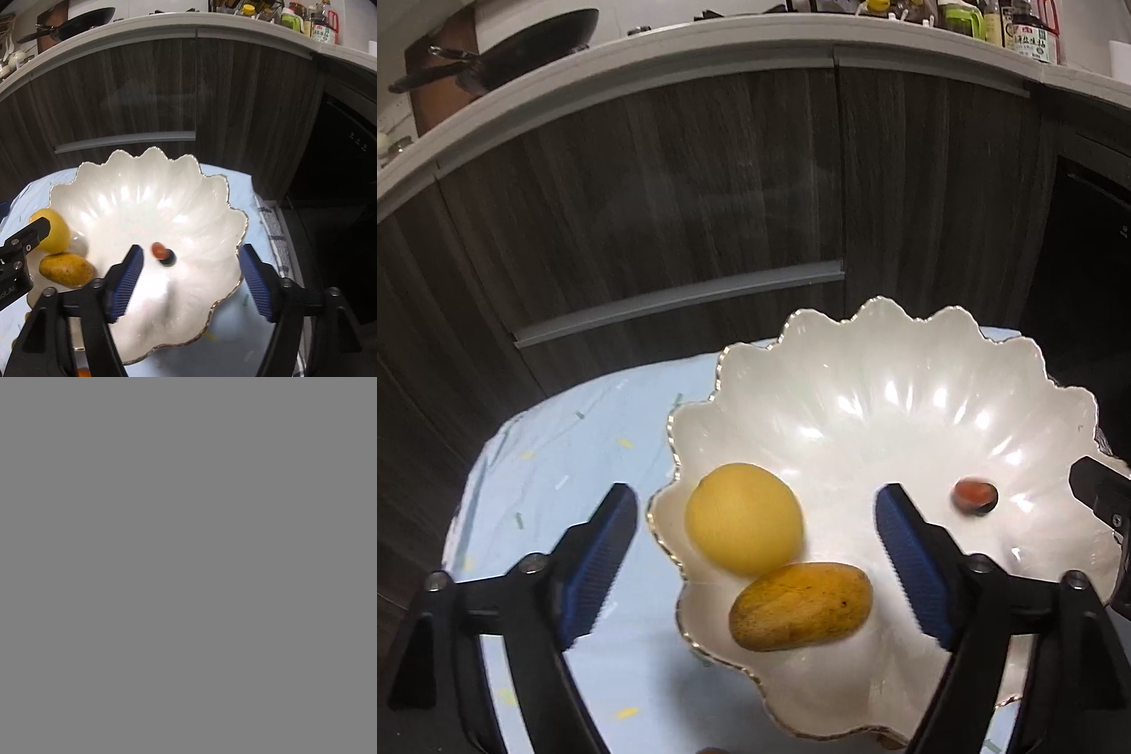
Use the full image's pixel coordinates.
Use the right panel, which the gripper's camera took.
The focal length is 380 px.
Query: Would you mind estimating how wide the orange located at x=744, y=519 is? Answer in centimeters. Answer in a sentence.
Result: From the image, the width of the orange located at x=744, y=519 is estimated at 6.0 centimeters.
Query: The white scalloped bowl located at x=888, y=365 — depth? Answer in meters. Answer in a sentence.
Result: From the lens, the white scalloped bowl located at x=888, y=365 is about 0.275 meters away.
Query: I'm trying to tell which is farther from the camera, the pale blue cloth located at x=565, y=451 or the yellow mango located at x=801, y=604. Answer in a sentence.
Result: Ranking the pale blue cloth located at x=565, y=451 and the yellow mango located at x=801, y=604 by depth, the farther comes out as the pale blue cloth.
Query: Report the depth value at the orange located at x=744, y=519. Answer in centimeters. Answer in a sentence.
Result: The z-distance from the camera to the orange located at x=744, y=519 is 17.2 centimeters.
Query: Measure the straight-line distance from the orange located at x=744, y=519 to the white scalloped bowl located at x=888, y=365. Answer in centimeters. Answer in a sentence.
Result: The distance separating the orange located at x=744, y=519 and the white scalloped bowl located at x=888, y=365 is roughly 16.8 centimeters.
